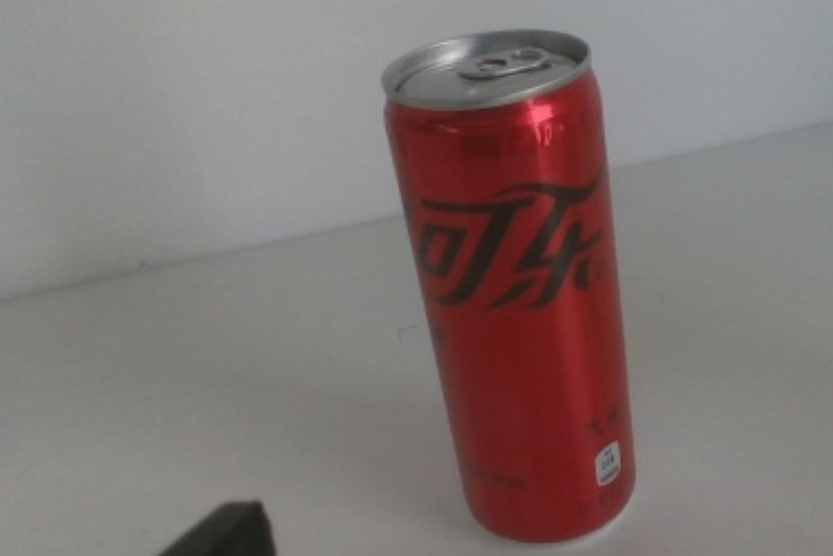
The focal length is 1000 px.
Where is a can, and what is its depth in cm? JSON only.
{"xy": [523, 306], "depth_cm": 25.8}
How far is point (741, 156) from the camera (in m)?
0.556
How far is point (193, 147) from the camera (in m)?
0.499
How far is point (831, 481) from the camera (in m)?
0.326
